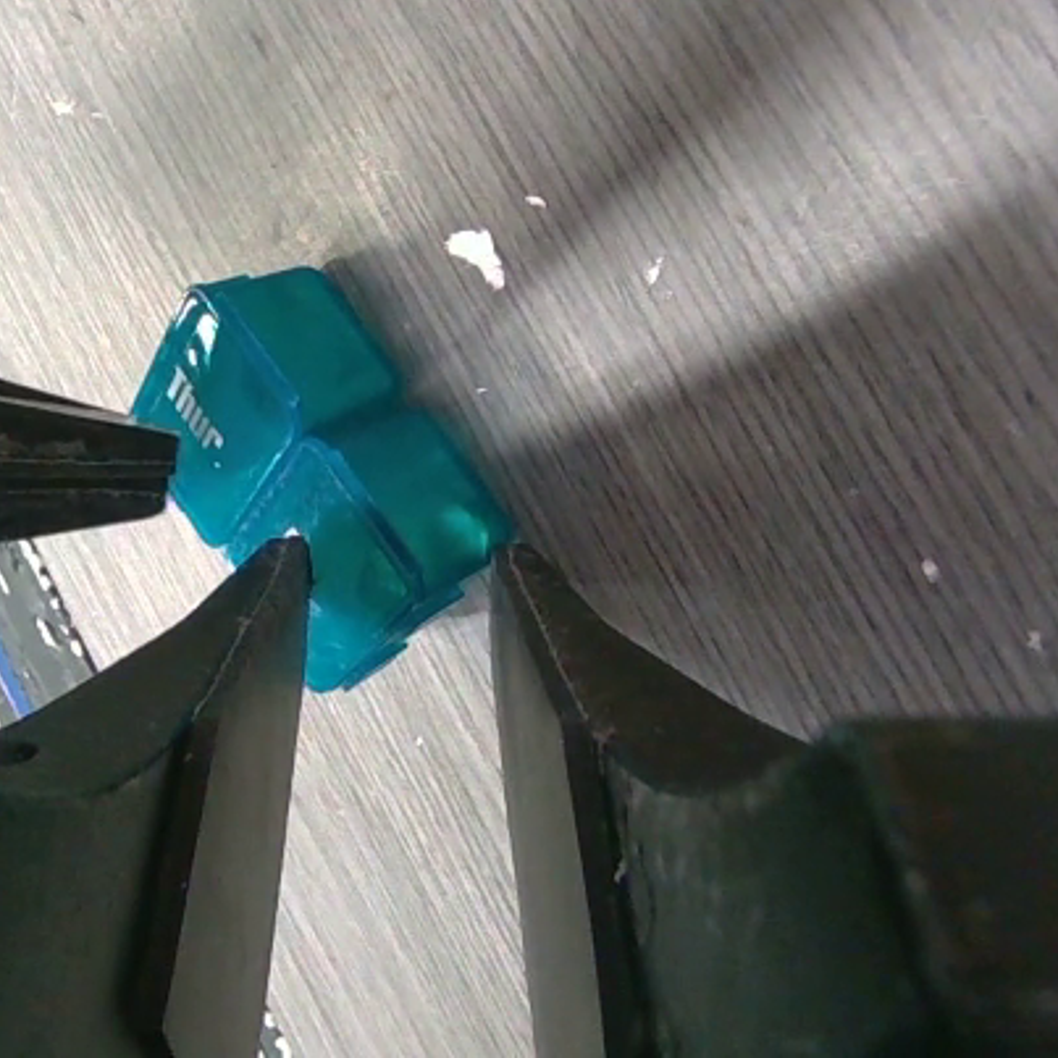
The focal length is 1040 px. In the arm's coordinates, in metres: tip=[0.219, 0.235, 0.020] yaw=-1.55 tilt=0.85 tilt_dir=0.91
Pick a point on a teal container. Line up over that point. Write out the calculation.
Teal container: at (303, 434)
Where the gripper would land: (398, 563)
Gap right in the image ≈ -0.011 m
Gap up in the image ≈ 0.019 m
Image right, in the arm's axes = (cos(yaw), sin(yaw)) = (cos(-1.55), sin(-1.55)) = (0.021, -1.000)
Image up, in the arm's axes = (-sin(yaw), cos(yaw)) = (1.000, 0.021)
Move = gap right × image right + gap up × image up = -0.011 × (0.021, -1.000) + 0.019 × (1.000, 0.021) = (0.019, 0.011) m
New position = tip + move = (0.219, 0.235) + (0.019, 0.011) = (0.238, 0.246) m
Length of the move = √(0.019² + 0.011²) = 0.022 m
Lined up to begin with (within 0.02 m)? 0.022 ≥ 0.02, so no
